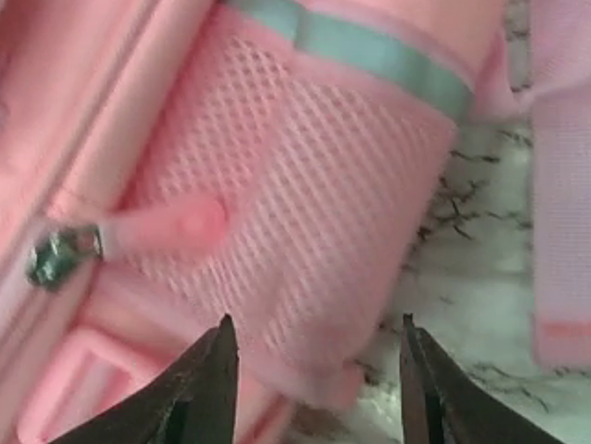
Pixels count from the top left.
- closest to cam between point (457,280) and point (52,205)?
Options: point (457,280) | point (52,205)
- point (52,205)
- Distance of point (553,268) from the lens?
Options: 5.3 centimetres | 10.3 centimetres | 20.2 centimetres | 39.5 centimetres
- 20.2 centimetres
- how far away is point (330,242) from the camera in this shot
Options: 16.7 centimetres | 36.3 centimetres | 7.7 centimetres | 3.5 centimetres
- 16.7 centimetres
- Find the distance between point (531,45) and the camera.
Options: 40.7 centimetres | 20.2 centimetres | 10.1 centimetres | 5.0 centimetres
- 20.2 centimetres
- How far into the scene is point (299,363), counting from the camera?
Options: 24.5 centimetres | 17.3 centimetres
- 17.3 centimetres
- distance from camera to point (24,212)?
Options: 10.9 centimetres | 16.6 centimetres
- 16.6 centimetres
